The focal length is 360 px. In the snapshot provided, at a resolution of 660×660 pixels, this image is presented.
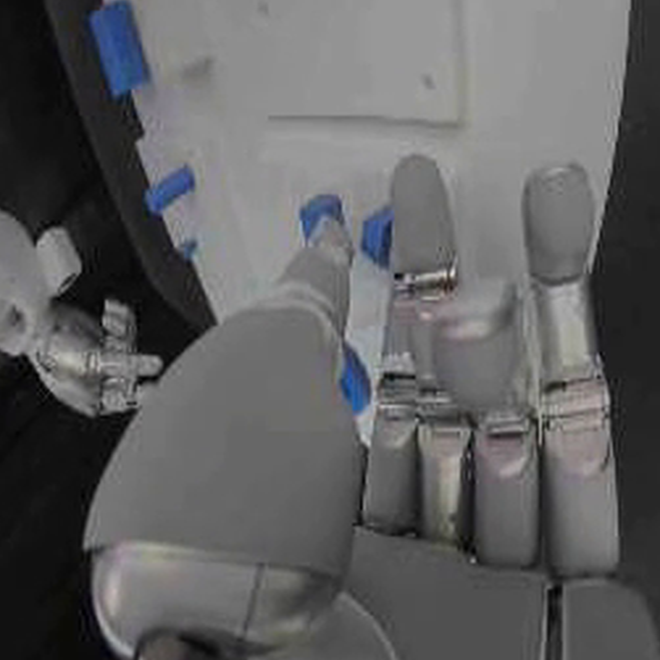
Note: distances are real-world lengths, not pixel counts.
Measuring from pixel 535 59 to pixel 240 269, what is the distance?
0.268 m

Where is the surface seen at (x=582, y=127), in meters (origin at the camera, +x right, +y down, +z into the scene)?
(0.082, -0.054, 0.092)

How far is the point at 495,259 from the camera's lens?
0.142m

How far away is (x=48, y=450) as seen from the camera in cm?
94.9

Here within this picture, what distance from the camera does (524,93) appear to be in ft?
0.328

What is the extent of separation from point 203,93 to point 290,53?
0.099 m

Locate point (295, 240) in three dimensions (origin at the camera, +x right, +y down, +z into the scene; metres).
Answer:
(-0.022, -0.046, 0.230)

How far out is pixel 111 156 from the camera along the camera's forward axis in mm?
490

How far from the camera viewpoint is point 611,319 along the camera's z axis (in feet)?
0.393

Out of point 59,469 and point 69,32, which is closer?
point 69,32

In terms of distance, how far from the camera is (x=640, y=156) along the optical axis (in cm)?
8.3

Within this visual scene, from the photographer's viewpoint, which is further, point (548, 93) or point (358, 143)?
point (358, 143)

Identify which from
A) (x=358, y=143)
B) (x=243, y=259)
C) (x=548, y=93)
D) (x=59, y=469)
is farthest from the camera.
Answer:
(x=59, y=469)

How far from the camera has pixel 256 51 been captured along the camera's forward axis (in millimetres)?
165

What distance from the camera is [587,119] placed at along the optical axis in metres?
0.089

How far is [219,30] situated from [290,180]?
84 mm

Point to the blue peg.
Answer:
[353, 385]

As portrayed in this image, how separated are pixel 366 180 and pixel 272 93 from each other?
0.066 metres
